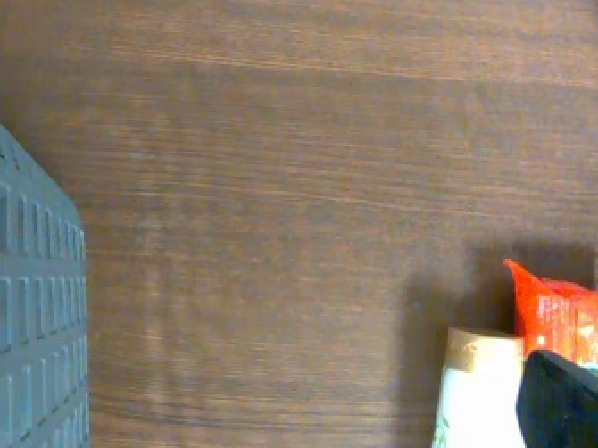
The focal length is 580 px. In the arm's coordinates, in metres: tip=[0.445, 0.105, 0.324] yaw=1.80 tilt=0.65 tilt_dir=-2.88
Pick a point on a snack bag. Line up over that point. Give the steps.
Snack bag: pixel (579, 322)
Where the gripper would land: (246, 316)
Gap right in the image ≈ 0.217 m
Gap up in the image ≈ 0.001 m
Image right, in the arm's axes = (cos(yaw), sin(yaw)) = (cos(1.80), sin(1.80)) = (-0.227, 0.974)
Image up, in the arm's axes = (-sin(yaw), cos(yaw)) = (-0.974, -0.227)
Move = gap right · image right + gap up · image up = 0.217 · (-0.227, 0.974) + 0.001 · (-0.974, -0.227) = (-0.050, 0.211) m
Target = tip + move = (0.445, 0.105) + (-0.050, 0.211) = (0.395, 0.316) m
Distance to move = √((-0.050)² + 0.211²) = 0.217 m
Lined up already (within 0.02 m)? 0.217 ≥ 0.02, so no
